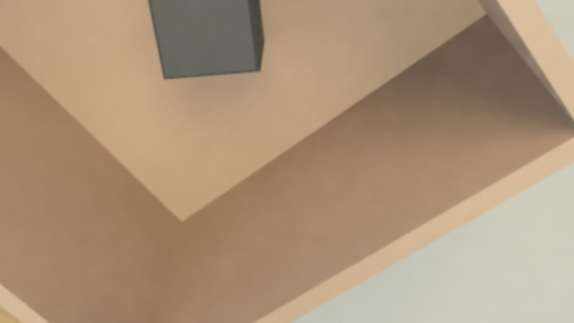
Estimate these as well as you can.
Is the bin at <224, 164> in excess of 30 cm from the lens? nope
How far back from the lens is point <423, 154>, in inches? Close to 5.4 in.
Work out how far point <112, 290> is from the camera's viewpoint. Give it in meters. 0.156 m.
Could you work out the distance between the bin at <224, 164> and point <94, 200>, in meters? About 0.039 m, straight-line.
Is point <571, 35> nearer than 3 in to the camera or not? nope
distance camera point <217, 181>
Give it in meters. It's 0.193 m away.
